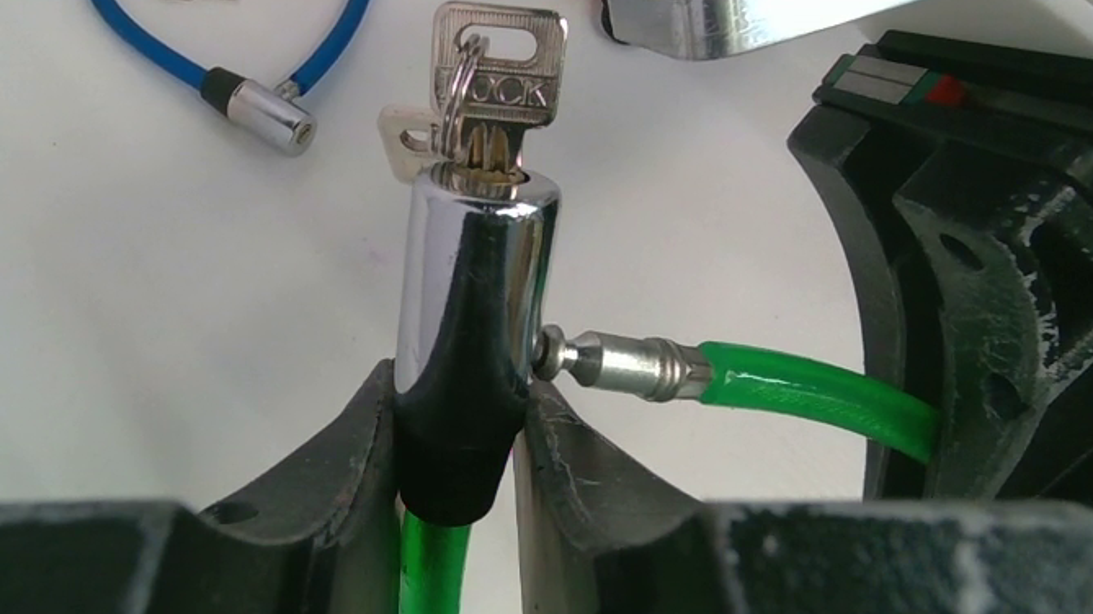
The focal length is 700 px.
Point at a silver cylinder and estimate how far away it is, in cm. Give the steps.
Pixel: (262, 113)
Edges: (232, 94), (311, 140)
Size in pixels = sqrt((311 - 232)^2 + (140 - 94)^2) = 91 px
Physical size ≈ 4.5 cm
Depth = focal length * physical size / size in pixels = 700 * 4.5 / 91 = 34.6 cm
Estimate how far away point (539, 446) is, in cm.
9.8
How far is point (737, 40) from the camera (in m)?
0.09
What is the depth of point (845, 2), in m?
0.09
